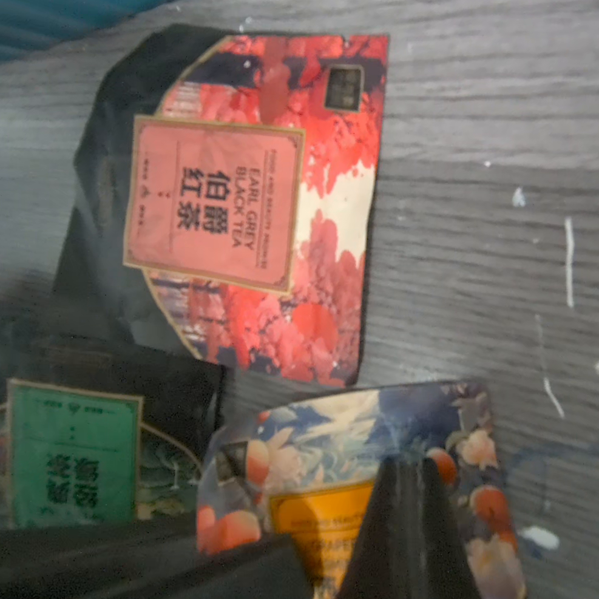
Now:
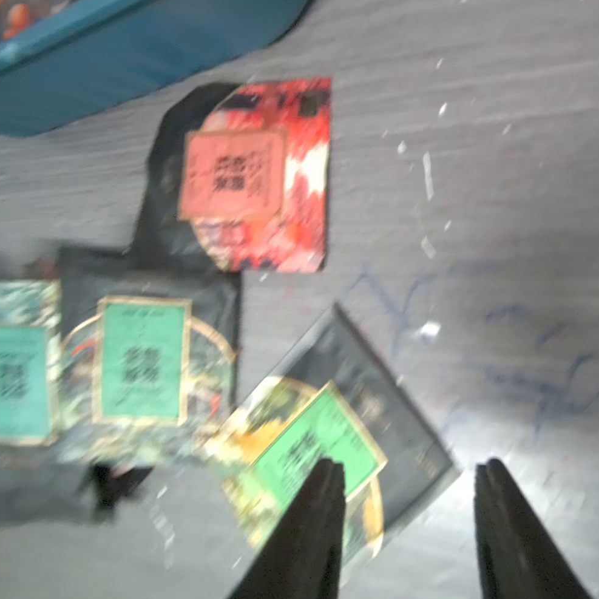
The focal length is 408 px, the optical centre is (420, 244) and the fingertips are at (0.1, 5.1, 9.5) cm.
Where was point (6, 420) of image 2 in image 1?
out of view
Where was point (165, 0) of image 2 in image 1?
out of view
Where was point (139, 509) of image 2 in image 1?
out of view
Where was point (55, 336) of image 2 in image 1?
out of view
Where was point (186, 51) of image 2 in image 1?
out of view
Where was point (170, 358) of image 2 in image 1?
[115, 475]
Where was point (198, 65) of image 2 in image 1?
out of view
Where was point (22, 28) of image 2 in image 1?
out of view
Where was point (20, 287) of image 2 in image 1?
out of view
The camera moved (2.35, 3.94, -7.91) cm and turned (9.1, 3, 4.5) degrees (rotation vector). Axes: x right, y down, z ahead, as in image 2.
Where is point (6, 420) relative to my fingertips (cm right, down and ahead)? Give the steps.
Same point in image 1: out of view, so can't triangulate
Depth by eye ≈ 18.2 cm
Right of the camera ≈ -18.5 cm
Down from the camera ≈ 7.3 cm
From the fingertips = (right, down, depth) − fingertips = (-18.5, 7.3, 18.2) − (0.1, 5.1, 9.5) = (-18.6, 2.2, 8.7) cm
Is that point where the fingertips would close? no
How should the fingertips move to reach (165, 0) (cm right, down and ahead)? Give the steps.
Same point in image 1: out of view, so can't triangulate
Depth by eye ≈ 13.6 cm
Right of the camera ≈ -8.5 cm
Down from the camera ≈ -7.6 cm
From the fingertips = (right, down, depth) − fingertips = (-8.5, -7.6, 13.6) − (0.1, 5.1, 9.5) = (-8.6, -12.7, 4.1) cm
Is that point where the fingertips would close? no
